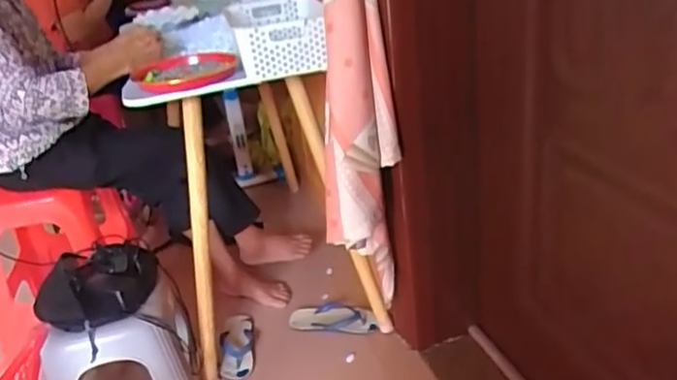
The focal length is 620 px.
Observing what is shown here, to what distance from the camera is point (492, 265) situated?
159.7 centimetres

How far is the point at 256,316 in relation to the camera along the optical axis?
174.4 centimetres

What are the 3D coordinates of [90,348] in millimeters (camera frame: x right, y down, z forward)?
(-504, 323, 1253)

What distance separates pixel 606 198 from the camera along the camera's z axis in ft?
3.491

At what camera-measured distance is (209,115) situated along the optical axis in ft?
8.141

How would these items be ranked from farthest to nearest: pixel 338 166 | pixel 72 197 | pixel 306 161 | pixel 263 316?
pixel 306 161 → pixel 263 316 → pixel 72 197 → pixel 338 166

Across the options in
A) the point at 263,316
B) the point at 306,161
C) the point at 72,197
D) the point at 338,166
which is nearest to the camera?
the point at 338,166

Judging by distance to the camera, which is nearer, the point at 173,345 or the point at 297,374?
the point at 173,345

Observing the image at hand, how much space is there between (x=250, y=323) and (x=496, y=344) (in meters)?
0.661

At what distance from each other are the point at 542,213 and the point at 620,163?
31.0 cm

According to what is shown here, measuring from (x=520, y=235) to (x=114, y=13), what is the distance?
157.8 centimetres

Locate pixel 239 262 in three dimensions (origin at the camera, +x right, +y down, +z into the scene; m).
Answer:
(-0.301, 0.219, 1.865)

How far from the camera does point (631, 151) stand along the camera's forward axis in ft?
3.106

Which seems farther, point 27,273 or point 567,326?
point 27,273

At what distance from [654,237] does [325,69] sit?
0.702 m

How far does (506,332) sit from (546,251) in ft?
1.062

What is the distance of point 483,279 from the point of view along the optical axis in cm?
162.8

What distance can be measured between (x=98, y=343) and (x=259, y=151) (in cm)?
144.6

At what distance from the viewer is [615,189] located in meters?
1.028

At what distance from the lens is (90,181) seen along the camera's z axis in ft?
5.023

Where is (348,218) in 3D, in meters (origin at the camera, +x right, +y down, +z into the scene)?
(0.022, 0.061, 1.309)

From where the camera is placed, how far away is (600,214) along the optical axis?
43.24 inches
